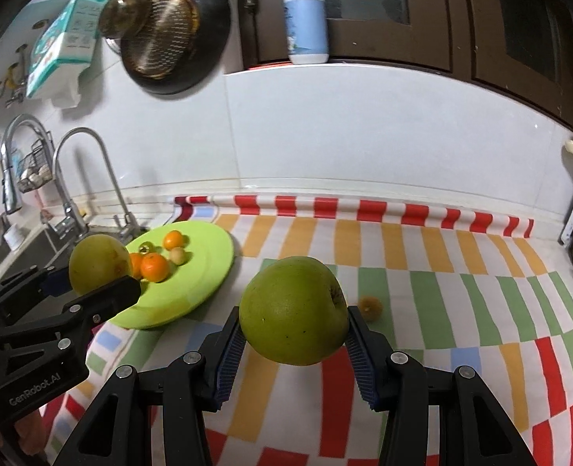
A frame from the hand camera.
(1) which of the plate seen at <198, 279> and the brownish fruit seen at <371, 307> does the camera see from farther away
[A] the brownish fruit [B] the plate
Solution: B
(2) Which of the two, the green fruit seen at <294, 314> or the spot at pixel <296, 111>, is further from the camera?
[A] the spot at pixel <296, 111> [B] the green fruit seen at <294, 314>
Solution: A
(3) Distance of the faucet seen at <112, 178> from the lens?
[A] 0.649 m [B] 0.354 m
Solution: B
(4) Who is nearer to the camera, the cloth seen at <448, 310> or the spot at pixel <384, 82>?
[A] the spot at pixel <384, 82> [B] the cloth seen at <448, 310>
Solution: B
